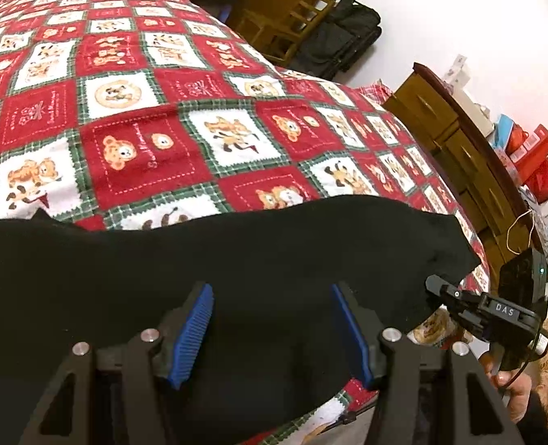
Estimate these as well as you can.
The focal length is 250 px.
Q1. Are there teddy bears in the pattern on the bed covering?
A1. Yes, the bed covering has teddy bears printed on it.

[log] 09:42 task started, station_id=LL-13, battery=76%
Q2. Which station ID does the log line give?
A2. The log line gives the station ID as LL-13.

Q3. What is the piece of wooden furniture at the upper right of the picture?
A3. A chest of drawers

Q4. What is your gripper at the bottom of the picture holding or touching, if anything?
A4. Nothing that can be seen

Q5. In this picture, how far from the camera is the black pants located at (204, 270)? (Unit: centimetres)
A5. 14.4

